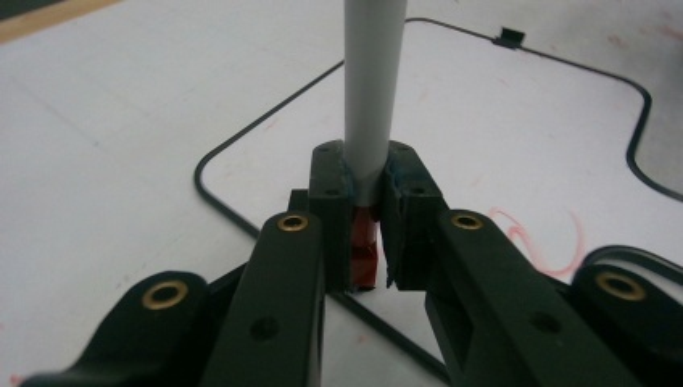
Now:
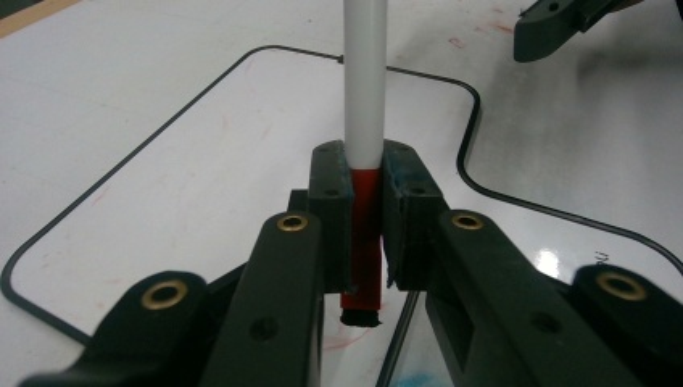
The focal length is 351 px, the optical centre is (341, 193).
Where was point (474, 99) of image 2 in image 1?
[643, 98]
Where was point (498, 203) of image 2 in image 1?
[674, 203]
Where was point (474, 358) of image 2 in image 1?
on the gripper
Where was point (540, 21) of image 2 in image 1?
moved
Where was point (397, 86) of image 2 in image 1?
[553, 74]
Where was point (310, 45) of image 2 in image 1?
[458, 24]
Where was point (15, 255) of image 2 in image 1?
[203, 160]
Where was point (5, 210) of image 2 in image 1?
[189, 123]
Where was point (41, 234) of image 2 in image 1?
[221, 147]
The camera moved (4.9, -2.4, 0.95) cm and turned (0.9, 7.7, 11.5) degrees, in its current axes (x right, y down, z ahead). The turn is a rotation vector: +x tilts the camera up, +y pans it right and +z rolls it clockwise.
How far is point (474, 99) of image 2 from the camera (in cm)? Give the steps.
In image 1: (643, 98)
Lens distortion: small
With the camera's turn undone = (643, 98) rotated by (-0.9, -7.7, -11.5) degrees = (547, 64)
Shift in x = 547 - 474 = 73 px
Pixels from centre = 547 - 341 = 206 px
Depth = (focal length · move right - pixels from centre · move ahead) / shift = (351 · 4.9 - 206 · 0.95) / 73 = (1719.9 - 195.7) / 73 = 1524.2 / 73 = 20.9 cm
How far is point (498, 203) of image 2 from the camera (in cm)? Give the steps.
In image 1: (674, 203)
Lens distortion: small
With the camera's turn undone = (674, 203) rotated by (-0.9, -7.7, -11.5) degrees = (591, 152)
Shift in x = 591 - 498 = 93 px
Pixels from centre = 591 - 341 = 250 px
Depth = (focal length · move right - pixels from centre · move ahead) / shift = (351 · 4.9 - 250 · 0.95) / 93 = (1719.9 - 237.5) / 93 = 1482.4 / 93 = 15.9 cm
